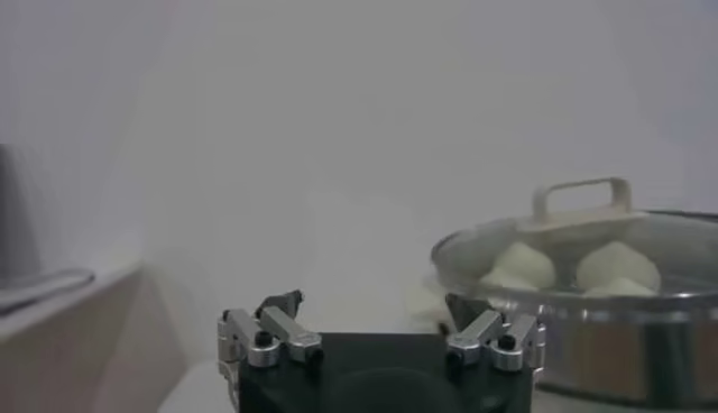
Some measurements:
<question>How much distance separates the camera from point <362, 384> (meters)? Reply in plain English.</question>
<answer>Point <362, 384> appears at a camera distance of 0.131 meters.</answer>
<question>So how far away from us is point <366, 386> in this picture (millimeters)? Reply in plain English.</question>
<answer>Relative to the camera, point <366, 386> sits at a depth of 130 millimeters.</answer>
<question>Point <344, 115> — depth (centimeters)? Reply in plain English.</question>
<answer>The estimated depth of point <344, 115> from the camera is 65.7 centimeters.</answer>
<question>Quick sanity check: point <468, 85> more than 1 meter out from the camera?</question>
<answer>no</answer>
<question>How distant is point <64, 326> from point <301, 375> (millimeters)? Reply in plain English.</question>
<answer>The distance separating point <301, 375> and point <64, 326> is roughly 807 millimeters.</answer>
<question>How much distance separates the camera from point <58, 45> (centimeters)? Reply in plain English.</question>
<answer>From the lens, point <58, 45> is about 66.8 centimeters away.</answer>
